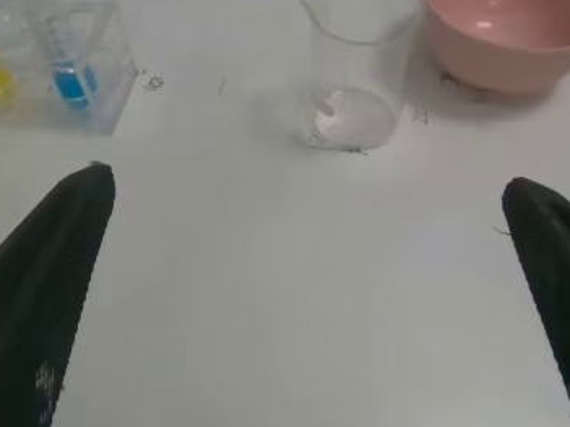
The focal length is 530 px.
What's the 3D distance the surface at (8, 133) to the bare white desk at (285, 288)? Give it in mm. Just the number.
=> 272
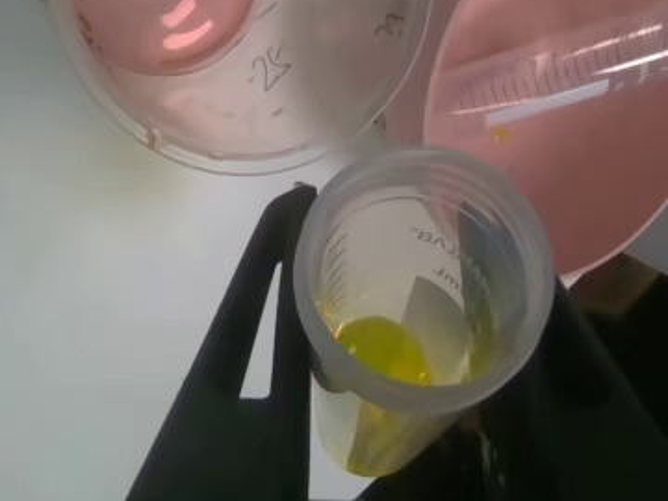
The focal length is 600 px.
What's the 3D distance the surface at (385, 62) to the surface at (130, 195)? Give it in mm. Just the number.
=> 117
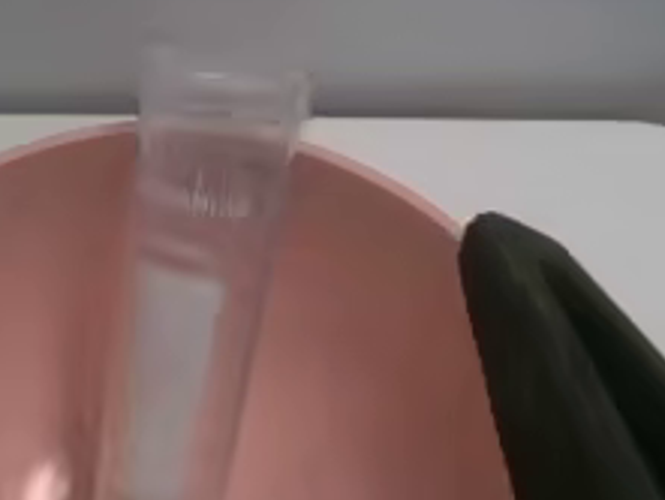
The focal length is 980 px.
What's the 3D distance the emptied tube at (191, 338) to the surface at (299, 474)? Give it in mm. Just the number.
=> 43
